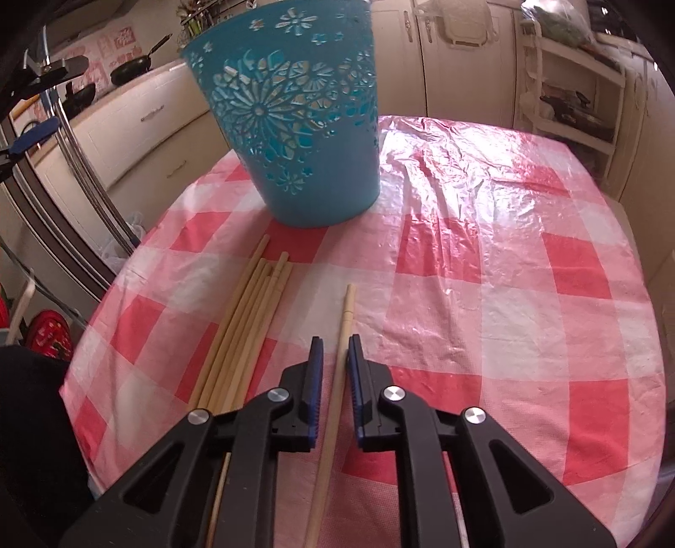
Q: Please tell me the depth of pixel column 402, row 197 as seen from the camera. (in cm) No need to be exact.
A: 20
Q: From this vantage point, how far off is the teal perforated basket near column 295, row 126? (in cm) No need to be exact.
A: 12
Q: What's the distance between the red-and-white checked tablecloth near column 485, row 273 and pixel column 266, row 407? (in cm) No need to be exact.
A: 14
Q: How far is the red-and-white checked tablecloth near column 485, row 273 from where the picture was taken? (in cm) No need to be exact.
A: 14
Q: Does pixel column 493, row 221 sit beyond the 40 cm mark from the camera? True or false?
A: False.
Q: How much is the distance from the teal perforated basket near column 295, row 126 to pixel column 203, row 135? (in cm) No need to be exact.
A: 140
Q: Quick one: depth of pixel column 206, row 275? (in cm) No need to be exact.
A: 19
